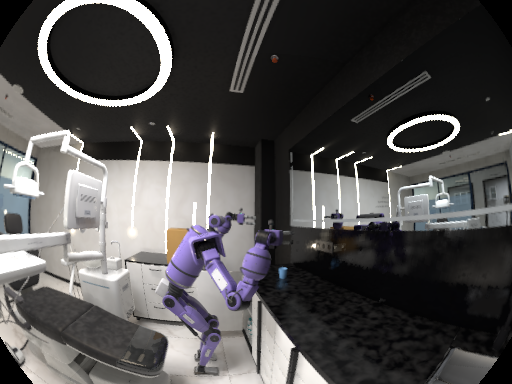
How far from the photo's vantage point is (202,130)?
2106 millimetres

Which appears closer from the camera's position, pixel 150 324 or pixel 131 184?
pixel 150 324

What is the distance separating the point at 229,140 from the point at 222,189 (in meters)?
0.708

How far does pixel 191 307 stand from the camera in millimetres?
1011

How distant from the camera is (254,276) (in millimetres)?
712

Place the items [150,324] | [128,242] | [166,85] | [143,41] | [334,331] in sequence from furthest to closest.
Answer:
1. [128,242]
2. [150,324]
3. [166,85]
4. [143,41]
5. [334,331]

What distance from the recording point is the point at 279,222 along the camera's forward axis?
2.145m

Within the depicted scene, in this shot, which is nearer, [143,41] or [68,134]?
[68,134]

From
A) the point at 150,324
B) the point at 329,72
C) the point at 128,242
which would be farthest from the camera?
the point at 128,242

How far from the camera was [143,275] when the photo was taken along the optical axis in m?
1.533

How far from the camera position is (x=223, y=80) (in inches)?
48.66

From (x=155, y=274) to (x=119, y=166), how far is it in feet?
5.537

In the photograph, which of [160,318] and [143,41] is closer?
[143,41]

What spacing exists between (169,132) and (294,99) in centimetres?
162.7

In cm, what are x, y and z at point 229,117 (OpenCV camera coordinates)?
(-29.3, -82.5, 183.0)

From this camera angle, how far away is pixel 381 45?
0.610 m

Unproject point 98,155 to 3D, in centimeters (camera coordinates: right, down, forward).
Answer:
(-252.2, -58.5, 200.2)

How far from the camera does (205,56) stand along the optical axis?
37.70 inches

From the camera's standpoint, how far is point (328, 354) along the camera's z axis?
0.383 m

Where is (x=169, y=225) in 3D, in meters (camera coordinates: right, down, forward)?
(-1.192, 0.461, 2.213)

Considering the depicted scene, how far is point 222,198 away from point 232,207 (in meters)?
0.190

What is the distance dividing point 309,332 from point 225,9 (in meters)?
1.627

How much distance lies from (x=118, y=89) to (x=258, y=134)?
5.765 feet
